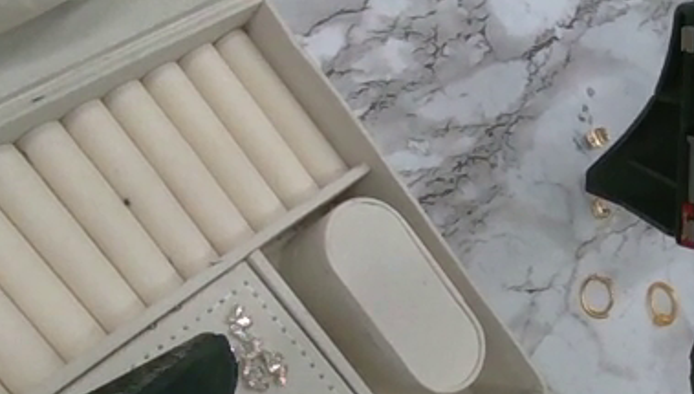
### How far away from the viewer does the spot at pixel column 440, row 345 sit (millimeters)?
roughly 254 mm

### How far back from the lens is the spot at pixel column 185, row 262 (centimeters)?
roughly 24.7 cm

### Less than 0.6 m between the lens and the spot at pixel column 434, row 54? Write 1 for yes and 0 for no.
1

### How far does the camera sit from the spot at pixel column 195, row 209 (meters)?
roughly 0.254 m

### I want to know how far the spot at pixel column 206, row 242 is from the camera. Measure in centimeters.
roughly 25.2 cm

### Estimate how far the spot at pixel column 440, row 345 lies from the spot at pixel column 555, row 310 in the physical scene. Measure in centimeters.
roughly 14.7 cm

